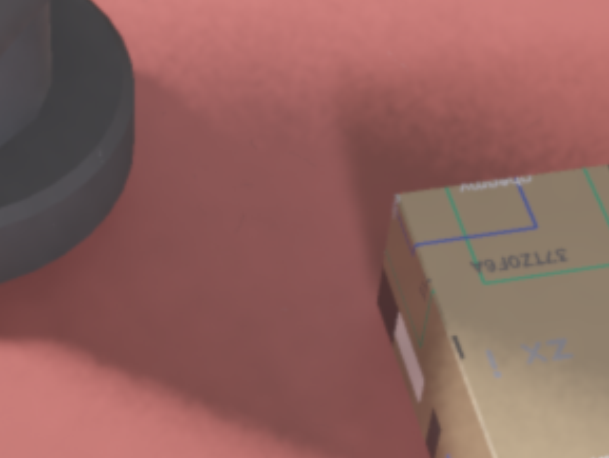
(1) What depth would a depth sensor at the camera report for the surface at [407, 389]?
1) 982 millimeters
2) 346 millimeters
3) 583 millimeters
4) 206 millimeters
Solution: 3
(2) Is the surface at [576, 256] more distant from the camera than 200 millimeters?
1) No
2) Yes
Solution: 2
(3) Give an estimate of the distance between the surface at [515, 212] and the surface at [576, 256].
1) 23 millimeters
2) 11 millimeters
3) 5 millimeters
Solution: 1
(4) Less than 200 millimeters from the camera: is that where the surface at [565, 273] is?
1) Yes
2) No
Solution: 2
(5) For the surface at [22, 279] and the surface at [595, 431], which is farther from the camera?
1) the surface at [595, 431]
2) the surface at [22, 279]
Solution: 2
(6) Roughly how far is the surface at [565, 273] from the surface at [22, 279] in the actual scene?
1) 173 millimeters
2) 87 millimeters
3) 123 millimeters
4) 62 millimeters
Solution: 1
